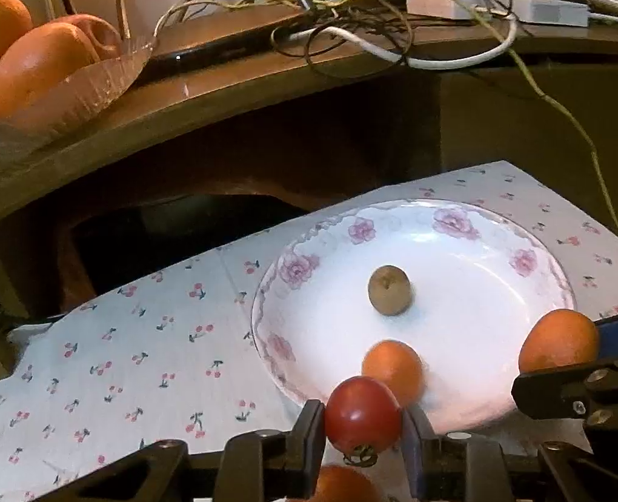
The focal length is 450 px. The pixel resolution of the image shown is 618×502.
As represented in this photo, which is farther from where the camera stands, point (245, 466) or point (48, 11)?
point (48, 11)

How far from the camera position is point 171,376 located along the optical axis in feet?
0.90

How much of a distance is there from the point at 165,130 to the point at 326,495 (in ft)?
0.83

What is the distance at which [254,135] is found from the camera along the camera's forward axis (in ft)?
1.42

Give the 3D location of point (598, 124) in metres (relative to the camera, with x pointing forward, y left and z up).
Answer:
(0.414, -0.314, 0.152)

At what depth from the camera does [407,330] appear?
0.860 ft

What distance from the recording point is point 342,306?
0.28 m

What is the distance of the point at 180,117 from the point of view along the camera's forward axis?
0.30 metres

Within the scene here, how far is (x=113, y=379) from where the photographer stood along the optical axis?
0.927ft

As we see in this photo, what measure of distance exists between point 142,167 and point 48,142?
131 millimetres

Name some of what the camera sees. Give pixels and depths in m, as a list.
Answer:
- dark red fruit [335,499]: 0.159 m
- white flowered plate [505,250]: 0.277 m
- red tomato [361,413]: 0.135 m
- cherry-print tablecloth [117,347]: 0.307 m
- orange [560,339]: 0.142 m

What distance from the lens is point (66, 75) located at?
253 millimetres

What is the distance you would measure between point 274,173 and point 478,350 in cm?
24.7

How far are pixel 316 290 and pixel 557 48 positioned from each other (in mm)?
349

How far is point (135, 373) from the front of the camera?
283mm

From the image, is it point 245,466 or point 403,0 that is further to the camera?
point 403,0

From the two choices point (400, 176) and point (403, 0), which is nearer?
point (400, 176)

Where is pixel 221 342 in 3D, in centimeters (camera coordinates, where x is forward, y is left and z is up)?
(29.2, 5.9, -5.9)
